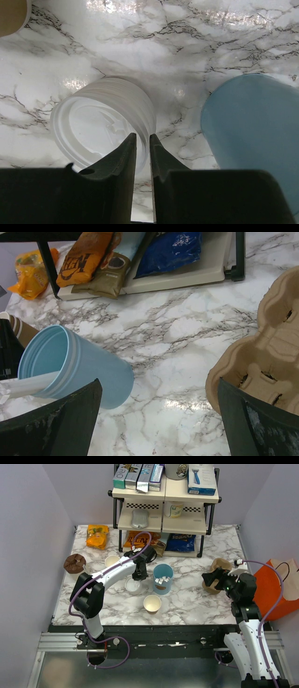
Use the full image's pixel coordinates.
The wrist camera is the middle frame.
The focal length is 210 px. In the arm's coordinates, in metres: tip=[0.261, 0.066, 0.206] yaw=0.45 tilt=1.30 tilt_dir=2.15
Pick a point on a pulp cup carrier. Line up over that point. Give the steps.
Pulp cup carrier: pixel (280, 336)
Spot straight below the gripper: (217, 416)
Error right in the image ≈ 0.098 m
Error up in the image ≈ 0.072 m
Image right, in the arm's axes = (cos(yaw), sin(yaw)) = (cos(0.45), sin(0.45)) = (0.900, 0.435)
Image up, in the arm's axes = (-sin(yaw), cos(yaw)) = (-0.435, 0.900)
Move = error right × image right + error up × image up = 0.098 × (0.900, 0.435) + 0.072 × (-0.435, 0.900) = (0.057, 0.107) m
New position = tip + move = (0.261, 0.066) + (0.057, 0.107) = (0.318, 0.173) m
Length of the move = √(0.057² + 0.107²) = 0.121 m
Lined up already (within 0.02 m)? 0.121 ≥ 0.02, so no
